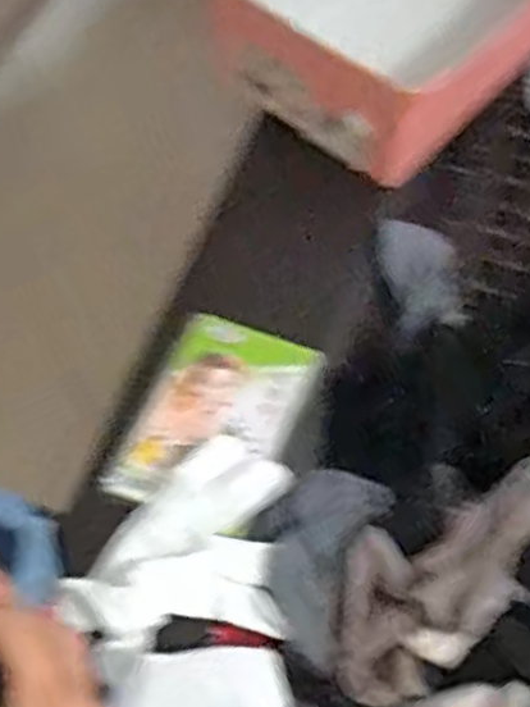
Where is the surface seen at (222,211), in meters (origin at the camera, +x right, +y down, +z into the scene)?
(-0.031, -0.104, 0.641)

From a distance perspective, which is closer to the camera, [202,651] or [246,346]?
[202,651]

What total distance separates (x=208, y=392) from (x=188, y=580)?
119 mm

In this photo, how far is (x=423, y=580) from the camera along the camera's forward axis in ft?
1.434

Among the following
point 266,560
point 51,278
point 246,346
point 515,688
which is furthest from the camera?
point 51,278

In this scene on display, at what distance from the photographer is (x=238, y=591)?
1.591 feet

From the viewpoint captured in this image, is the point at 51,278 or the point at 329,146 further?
the point at 51,278

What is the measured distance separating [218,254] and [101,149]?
0.676 metres

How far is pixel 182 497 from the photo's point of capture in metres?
0.507

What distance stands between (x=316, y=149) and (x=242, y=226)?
8.6 cm

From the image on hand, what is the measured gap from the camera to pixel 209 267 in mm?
617

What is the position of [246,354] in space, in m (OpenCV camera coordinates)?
(-0.012, 0.000, 0.558)

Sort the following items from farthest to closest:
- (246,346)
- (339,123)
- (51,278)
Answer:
(51,278) → (339,123) → (246,346)

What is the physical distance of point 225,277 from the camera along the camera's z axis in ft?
2.008

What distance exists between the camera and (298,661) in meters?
0.468

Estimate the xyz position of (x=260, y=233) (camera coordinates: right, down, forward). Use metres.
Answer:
(-0.003, -0.086, 0.626)

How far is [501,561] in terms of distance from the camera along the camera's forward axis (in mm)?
439

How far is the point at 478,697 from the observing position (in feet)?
1.374

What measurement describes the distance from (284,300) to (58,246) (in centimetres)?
72.0

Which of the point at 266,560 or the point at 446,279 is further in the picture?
the point at 446,279

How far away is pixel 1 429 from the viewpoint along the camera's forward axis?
4.079 ft

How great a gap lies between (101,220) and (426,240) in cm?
72.8
